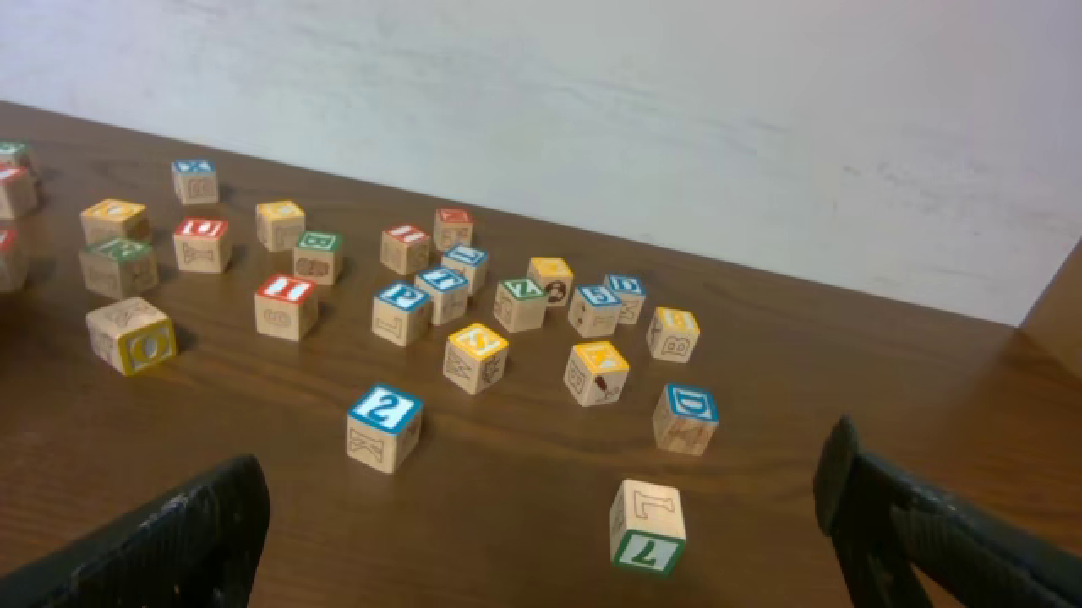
Q1. State whether the green-lettered cube seen at (x=648, y=534) lies to the right or left of the yellow-faced cube seen at (x=475, y=355) as seen in the image.
A) left B) right
A1. B

Q2. Does the yellow-faced cube seen at (x=475, y=355) have a width smaller than 9 cm?
A) Yes B) No
A2. A

Q3. which way does the green-lettered cube seen at (x=648, y=534) move in the image to get to the yellow-faced cube seen at (x=475, y=355), up or down?
A) down B) up
A3. B

